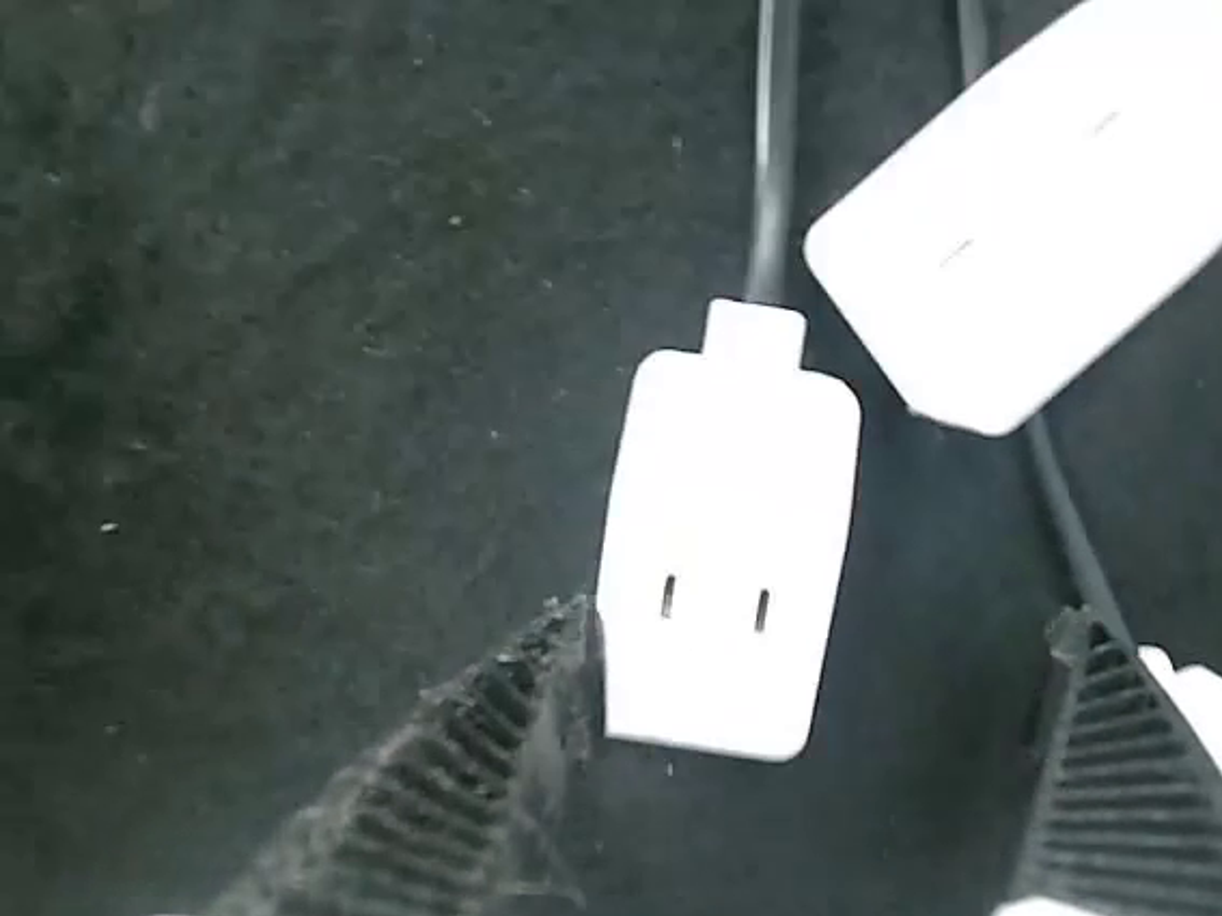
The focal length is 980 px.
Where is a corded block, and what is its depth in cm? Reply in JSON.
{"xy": [1057, 205], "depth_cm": 10.8}
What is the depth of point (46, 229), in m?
0.126
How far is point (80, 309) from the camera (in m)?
0.129
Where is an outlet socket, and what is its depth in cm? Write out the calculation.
Location: (723, 565)
Edges: (693, 748), (761, 307)
Size in pixels = √((761 - 693)² + (748 - 307)²) = 446 px
Physical size ≈ 5.7 cm
Depth = focal length · physical size / size in pixels = 980 · 5.7 / 446 = 12.5 cm
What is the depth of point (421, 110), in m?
0.124
